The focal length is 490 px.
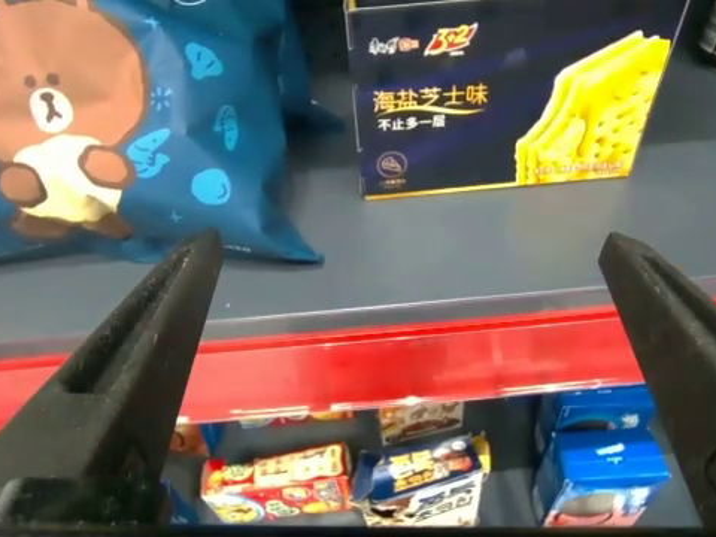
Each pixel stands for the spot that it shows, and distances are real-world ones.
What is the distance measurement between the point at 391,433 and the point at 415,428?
0.110ft

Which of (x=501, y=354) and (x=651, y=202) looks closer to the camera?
(x=501, y=354)

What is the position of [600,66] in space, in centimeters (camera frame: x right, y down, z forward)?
(12.5, -10.4, 25.0)

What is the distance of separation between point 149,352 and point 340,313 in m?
0.154

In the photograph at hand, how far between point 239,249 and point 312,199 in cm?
7.3

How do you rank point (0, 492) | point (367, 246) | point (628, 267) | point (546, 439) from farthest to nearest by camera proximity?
point (546, 439) > point (367, 246) > point (628, 267) > point (0, 492)

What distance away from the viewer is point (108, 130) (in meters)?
0.224

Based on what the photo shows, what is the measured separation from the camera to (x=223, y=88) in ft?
0.761

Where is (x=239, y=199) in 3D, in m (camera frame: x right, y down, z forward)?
(-0.055, -0.032, 0.232)

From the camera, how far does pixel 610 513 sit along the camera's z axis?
50.1 cm

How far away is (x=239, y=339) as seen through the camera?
0.784 ft

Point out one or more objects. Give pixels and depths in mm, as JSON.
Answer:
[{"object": "bear-printed bag", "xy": [91, 127], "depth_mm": 225}, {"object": "dark blue box", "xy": [515, 97], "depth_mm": 258}]

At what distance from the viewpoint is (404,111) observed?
0.259 meters

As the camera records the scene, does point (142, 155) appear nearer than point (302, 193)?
Yes

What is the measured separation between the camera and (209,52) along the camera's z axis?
0.748ft

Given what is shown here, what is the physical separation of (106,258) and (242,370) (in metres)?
0.115

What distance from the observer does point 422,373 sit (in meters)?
0.236

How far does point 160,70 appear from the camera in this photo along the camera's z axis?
21.9cm
